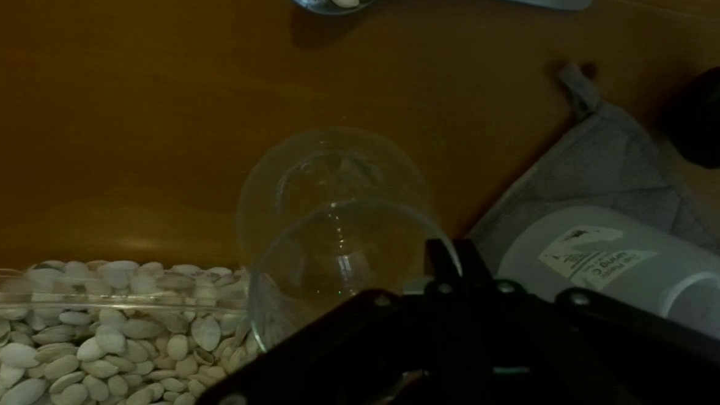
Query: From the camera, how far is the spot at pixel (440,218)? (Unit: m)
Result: About 0.297 meters
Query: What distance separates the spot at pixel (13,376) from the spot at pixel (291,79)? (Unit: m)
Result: About 0.214 meters
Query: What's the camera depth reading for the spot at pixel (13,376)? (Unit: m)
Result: About 0.238 meters
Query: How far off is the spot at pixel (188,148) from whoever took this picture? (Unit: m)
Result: About 0.253 meters
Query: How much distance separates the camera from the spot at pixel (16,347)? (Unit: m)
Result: About 0.237 meters
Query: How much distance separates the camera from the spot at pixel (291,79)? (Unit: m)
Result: About 0.247 meters
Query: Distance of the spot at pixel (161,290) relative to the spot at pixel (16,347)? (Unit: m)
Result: About 0.075 meters
